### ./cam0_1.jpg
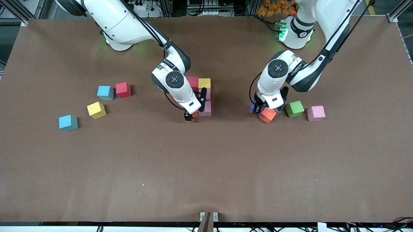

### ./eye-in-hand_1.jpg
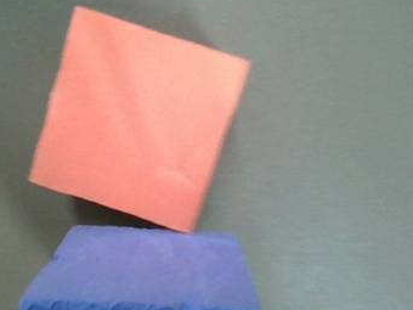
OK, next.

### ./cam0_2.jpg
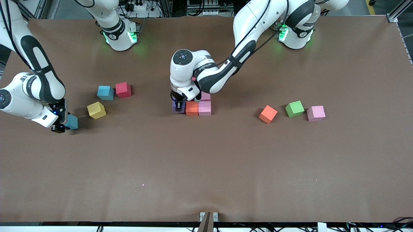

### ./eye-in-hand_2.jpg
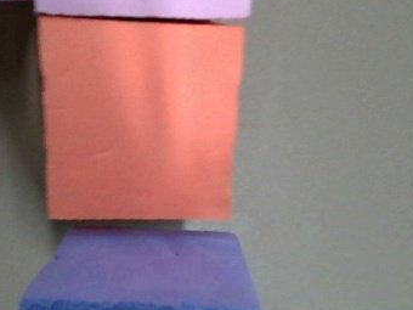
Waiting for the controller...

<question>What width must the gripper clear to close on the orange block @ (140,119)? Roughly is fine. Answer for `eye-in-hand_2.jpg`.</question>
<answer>Around 6 cm.</answer>
